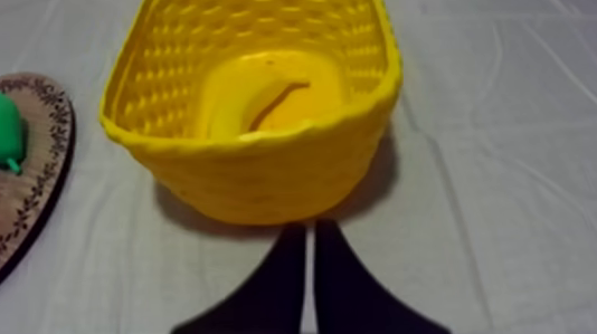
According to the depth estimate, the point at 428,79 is 38 centimeters from the camera.
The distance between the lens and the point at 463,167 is 32 centimeters.
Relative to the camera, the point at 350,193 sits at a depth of 31 centimeters.
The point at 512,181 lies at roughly 31 centimeters from the camera.
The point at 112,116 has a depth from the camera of 24 centimeters.
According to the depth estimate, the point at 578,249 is 26 centimeters from the camera.
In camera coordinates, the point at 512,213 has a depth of 29 centimeters.
